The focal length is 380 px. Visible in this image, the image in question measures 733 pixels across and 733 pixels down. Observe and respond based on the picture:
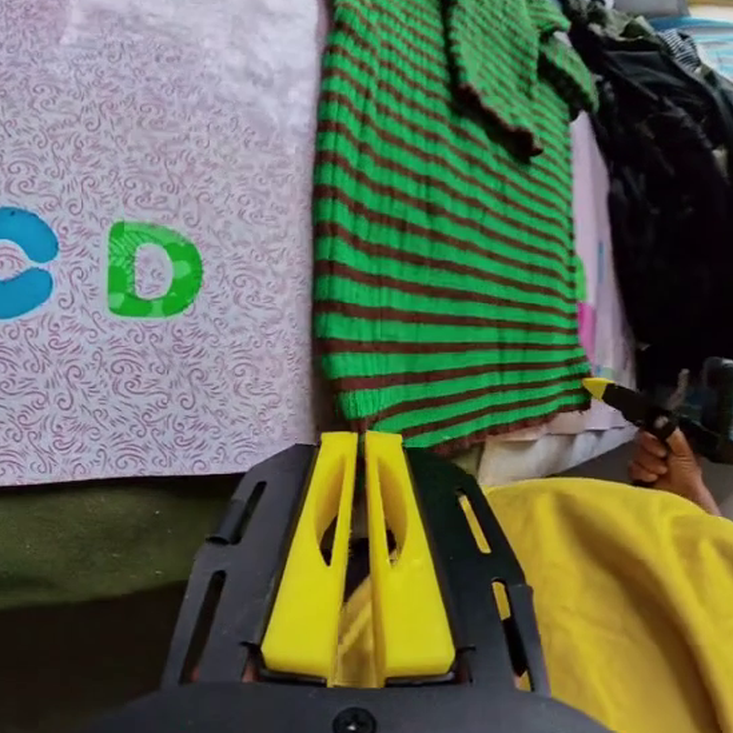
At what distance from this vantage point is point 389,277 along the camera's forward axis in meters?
0.252

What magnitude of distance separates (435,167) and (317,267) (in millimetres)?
146

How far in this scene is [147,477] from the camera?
0.161m

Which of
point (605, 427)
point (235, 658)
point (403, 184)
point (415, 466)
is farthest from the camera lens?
point (605, 427)

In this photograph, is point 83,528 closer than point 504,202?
Yes

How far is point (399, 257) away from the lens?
0.259 metres

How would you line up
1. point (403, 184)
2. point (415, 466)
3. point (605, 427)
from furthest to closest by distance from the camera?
point (605, 427)
point (403, 184)
point (415, 466)

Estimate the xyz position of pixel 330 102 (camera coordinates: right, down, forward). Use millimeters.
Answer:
(-20, -170, 213)

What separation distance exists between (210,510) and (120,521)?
1.98 inches

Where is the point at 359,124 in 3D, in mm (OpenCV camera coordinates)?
(-2, -163, 229)

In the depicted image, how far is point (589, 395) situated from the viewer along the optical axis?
53.5 cm

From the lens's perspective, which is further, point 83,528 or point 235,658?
point 83,528

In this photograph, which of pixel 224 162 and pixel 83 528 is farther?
pixel 224 162

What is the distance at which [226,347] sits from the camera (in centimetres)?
18.5

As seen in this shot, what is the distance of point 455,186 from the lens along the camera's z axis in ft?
0.976

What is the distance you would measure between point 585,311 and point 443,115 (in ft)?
1.175

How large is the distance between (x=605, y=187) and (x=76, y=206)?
0.821 m

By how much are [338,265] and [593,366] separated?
1.788 ft

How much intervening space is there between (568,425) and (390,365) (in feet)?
1.432

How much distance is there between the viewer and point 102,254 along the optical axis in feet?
0.482

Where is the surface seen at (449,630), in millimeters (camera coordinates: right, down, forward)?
(17, 49, 59)

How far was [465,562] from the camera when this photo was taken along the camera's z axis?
0.242 feet

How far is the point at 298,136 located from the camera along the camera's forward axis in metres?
0.209
